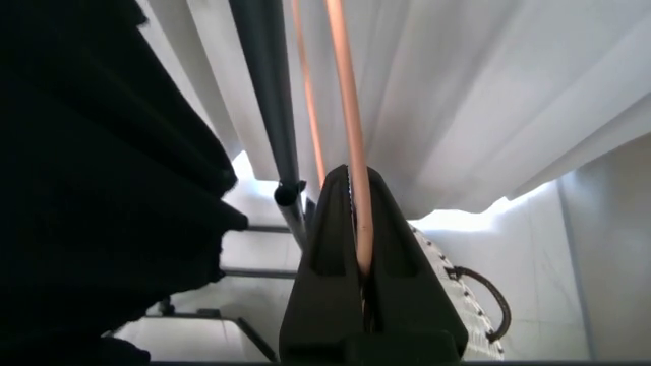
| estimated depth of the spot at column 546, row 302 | 108.5 centimetres |
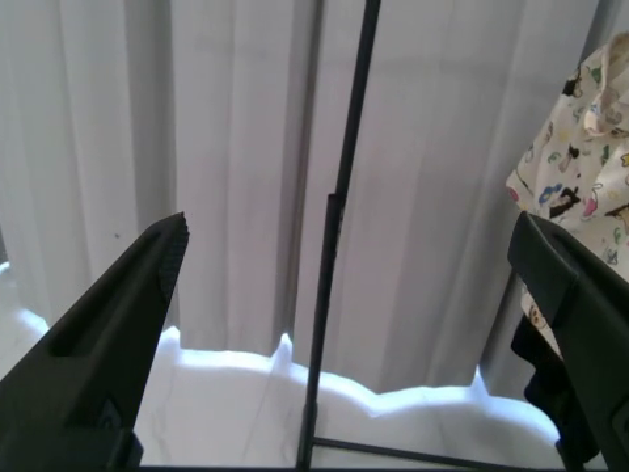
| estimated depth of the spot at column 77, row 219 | 111.1 centimetres |
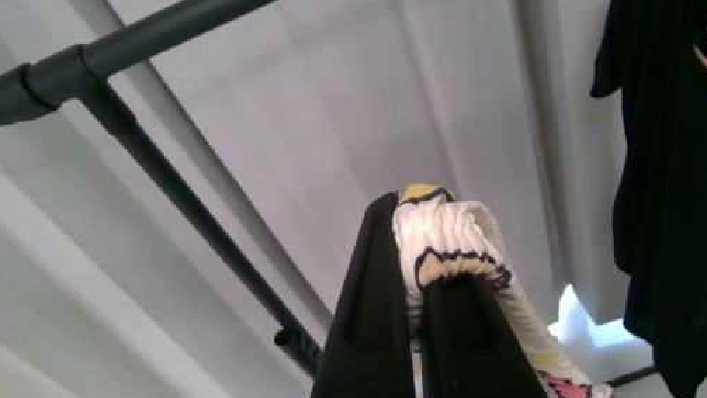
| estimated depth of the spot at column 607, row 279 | 97.9 centimetres |
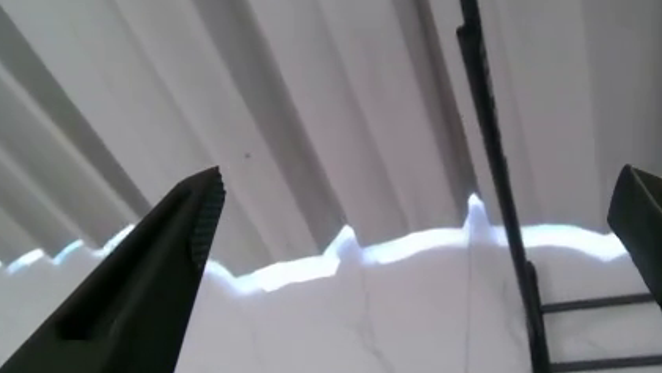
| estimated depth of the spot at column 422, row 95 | 105.4 centimetres |
